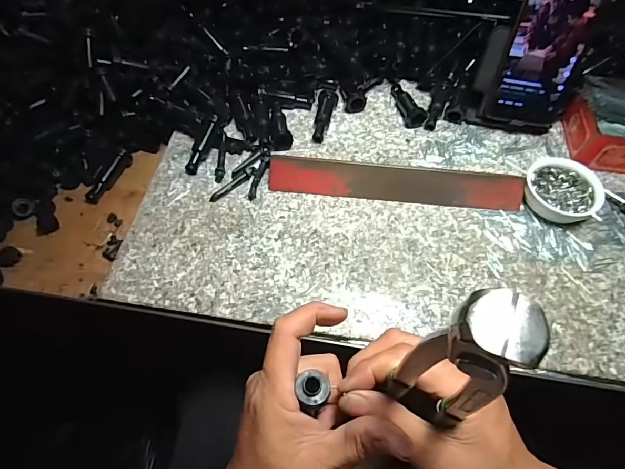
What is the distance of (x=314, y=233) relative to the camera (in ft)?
1.322

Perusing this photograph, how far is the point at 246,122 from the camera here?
46.8 centimetres

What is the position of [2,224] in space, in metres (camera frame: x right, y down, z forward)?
(-0.321, -0.010, 0.421)

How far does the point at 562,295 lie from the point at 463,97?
25.1 cm

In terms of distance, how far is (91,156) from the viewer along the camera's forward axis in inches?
18.51

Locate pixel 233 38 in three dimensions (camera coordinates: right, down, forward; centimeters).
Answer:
(-10.4, -25.9, 53.5)

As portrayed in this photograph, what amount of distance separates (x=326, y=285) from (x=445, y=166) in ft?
0.664

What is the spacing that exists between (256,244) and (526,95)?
1.126 feet

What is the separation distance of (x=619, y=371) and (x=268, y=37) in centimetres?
51.3

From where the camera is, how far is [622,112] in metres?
0.462

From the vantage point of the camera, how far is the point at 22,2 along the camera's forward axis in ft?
1.430

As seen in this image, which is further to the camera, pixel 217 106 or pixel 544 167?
pixel 217 106

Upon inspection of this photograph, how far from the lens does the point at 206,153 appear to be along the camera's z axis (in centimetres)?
44.7

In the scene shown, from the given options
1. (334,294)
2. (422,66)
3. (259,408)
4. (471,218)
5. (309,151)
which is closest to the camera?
(259,408)

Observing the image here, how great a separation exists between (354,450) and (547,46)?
442mm

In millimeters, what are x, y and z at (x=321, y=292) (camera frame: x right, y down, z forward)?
(8, 52, 369)

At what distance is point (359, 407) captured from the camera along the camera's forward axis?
21.8 centimetres

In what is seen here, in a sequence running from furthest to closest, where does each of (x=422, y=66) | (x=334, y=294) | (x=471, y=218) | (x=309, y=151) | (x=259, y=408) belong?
(x=422, y=66) > (x=309, y=151) > (x=471, y=218) > (x=334, y=294) > (x=259, y=408)

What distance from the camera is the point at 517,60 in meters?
0.437

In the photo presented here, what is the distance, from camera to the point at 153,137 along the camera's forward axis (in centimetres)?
48.9

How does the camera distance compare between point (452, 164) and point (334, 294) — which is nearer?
point (334, 294)

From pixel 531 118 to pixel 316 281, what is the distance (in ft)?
1.043

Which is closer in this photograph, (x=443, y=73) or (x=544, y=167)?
(x=544, y=167)
